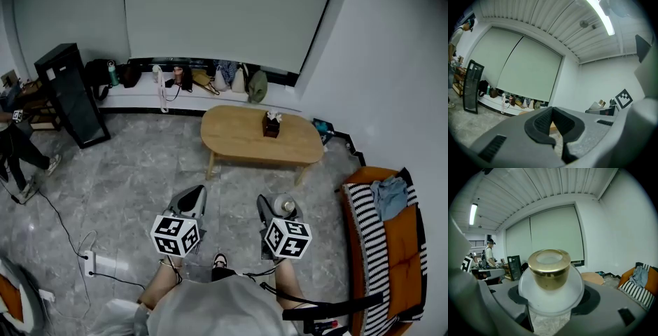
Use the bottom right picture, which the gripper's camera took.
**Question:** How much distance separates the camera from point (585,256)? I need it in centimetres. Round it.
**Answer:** 136

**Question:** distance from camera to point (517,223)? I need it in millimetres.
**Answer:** 1848

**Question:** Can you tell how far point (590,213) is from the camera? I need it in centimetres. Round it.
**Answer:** 109

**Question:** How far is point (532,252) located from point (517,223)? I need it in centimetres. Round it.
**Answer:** 168

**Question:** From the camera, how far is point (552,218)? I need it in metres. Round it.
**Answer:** 1.54

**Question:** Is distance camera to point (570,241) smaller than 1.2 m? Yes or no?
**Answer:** No.

